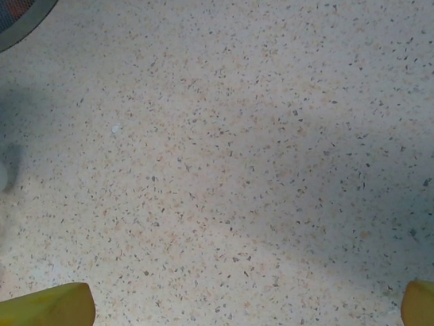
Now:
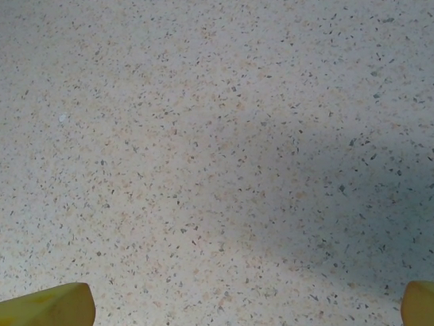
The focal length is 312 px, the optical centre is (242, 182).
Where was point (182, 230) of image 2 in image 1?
[234, 259]
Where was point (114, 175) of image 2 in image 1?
[165, 193]
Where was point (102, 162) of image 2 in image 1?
[154, 178]
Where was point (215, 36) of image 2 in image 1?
[276, 54]
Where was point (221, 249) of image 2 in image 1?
[275, 284]
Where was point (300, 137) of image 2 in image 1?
[366, 171]
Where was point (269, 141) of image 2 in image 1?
[331, 173]
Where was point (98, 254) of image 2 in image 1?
[146, 273]
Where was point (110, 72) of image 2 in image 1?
[165, 85]
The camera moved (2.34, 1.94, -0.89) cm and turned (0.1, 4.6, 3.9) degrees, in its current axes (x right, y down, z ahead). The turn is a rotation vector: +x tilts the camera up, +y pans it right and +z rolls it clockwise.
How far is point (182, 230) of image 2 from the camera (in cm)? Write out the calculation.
Match in image 1: (234, 259)
Lens distortion: small
Corrected for the turn = (234, 259) rotated by (-0.1, -4.6, -3.9) degrees = (214, 261)
Parallax in x = 214 - 182 = 32 px
Pixels from centre = 214 - 242 = -28 px
Depth = (focal length × move right - pixels from centre × move ahead) / parallax = (312 × 2.34 - (-28) × (-0.89)) / 32 = (730.08 - 24.92) / 32 = 705.16 / 32 = 22.0 cm
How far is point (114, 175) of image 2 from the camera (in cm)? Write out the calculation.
Match in image 1: (165, 193)
Lens distortion: small
Corrected for the turn = (165, 193) rotated by (-0.1, -4.6, -3.9) degrees = (139, 200)
Parallax in x = 139 - 114 = 25 px
Pixels from centre = 139 - 242 = -103 px
Depth = (focal length × move right - pixels from centre × move ahead) / parallax = (312 × 2.34 - (-103) × (-0.89)) / 25 = (730.08 - 91.67) / 25 = 638.41 / 25 = 25.5 cm
